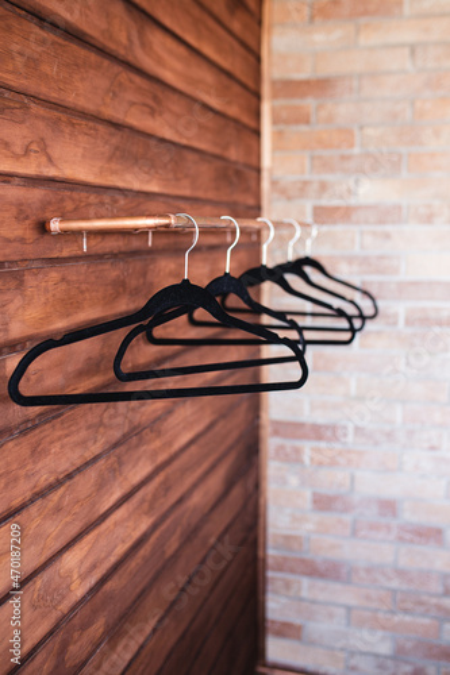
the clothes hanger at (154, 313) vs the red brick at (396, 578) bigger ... The clothes hanger
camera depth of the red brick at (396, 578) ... 9 ft
